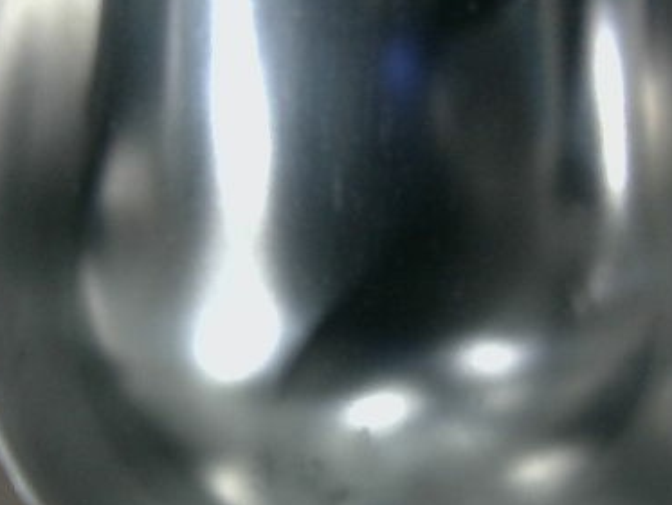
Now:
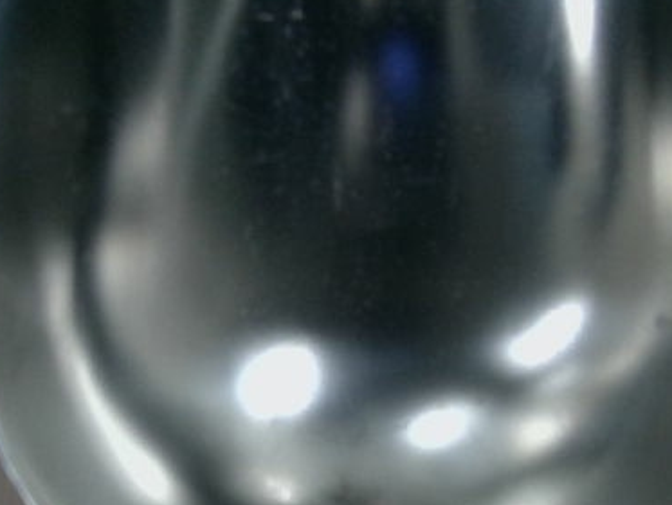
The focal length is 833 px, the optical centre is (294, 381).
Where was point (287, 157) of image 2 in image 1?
moved
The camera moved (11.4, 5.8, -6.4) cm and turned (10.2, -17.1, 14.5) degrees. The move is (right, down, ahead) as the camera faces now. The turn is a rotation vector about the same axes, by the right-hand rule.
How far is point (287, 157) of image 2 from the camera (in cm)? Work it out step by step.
Same point in image 1: it moved, so can't triangulate
Depth ~ 13.8 cm
